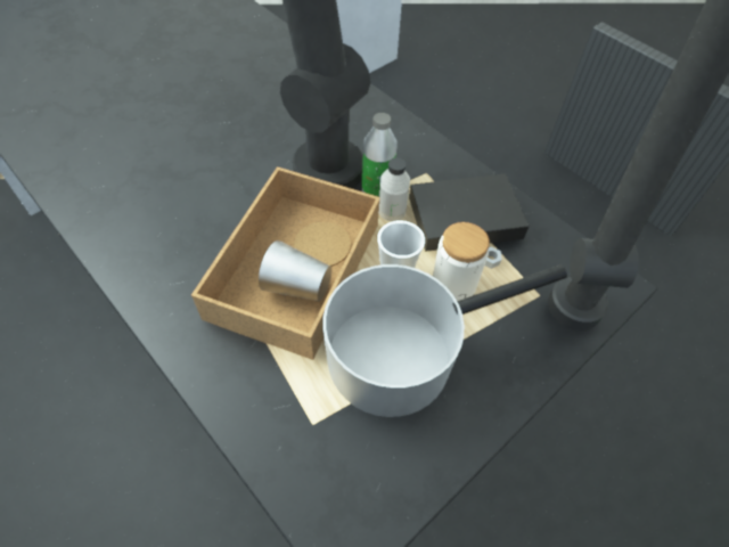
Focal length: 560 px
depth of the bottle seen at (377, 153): 38.2 inches
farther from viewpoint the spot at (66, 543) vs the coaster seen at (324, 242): the spot at (66, 543)
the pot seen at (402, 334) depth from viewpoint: 35.6 inches
